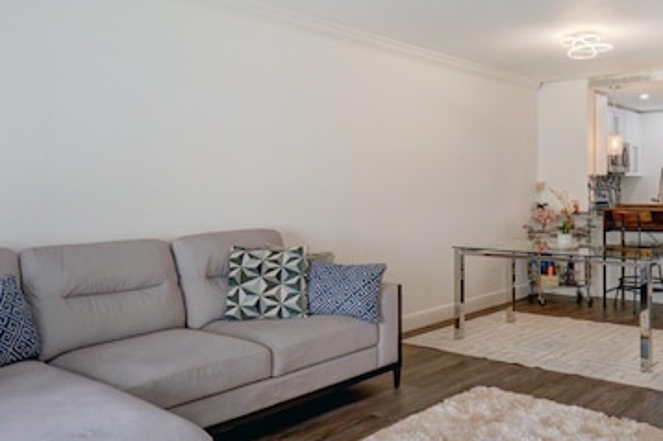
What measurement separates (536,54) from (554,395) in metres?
3.27

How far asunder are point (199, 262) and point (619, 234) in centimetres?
511

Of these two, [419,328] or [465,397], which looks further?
[419,328]

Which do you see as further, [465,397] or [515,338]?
[515,338]

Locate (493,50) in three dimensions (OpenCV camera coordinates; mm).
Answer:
(1448, -1516, 5580)

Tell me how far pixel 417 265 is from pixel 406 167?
0.87m

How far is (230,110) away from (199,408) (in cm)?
205

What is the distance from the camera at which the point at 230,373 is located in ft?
10.2

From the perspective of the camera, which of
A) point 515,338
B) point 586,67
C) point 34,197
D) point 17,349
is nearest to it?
point 17,349

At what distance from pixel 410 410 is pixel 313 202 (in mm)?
1796

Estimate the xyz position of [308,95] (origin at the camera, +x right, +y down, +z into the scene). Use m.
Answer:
(-0.16, -0.92, 4.78)

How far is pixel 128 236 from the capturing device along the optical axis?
154 inches

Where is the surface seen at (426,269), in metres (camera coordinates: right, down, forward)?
(0.87, 0.44, 5.79)

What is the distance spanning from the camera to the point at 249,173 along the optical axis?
4.47 metres

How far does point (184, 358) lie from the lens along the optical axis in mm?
3049

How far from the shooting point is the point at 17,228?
351 cm

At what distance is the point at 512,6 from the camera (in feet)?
13.6

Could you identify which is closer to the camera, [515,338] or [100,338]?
[100,338]

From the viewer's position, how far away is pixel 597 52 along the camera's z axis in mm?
5159

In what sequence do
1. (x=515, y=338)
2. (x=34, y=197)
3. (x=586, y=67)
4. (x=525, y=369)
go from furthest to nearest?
1. (x=586, y=67)
2. (x=515, y=338)
3. (x=525, y=369)
4. (x=34, y=197)

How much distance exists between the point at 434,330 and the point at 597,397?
2018 millimetres

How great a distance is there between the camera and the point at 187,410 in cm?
298

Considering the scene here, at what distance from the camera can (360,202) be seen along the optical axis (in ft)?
17.0
